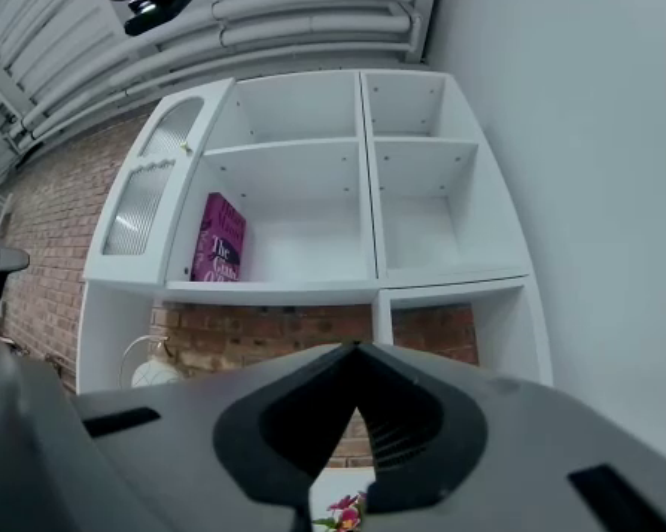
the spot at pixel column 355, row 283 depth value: 37 cm
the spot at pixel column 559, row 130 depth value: 32 cm
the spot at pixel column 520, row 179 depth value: 50 cm
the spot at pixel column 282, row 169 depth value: 54 cm
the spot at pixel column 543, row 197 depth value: 43 cm
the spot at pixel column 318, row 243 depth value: 66 cm
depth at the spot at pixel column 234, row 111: 60 cm
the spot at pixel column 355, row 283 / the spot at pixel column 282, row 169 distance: 37 cm
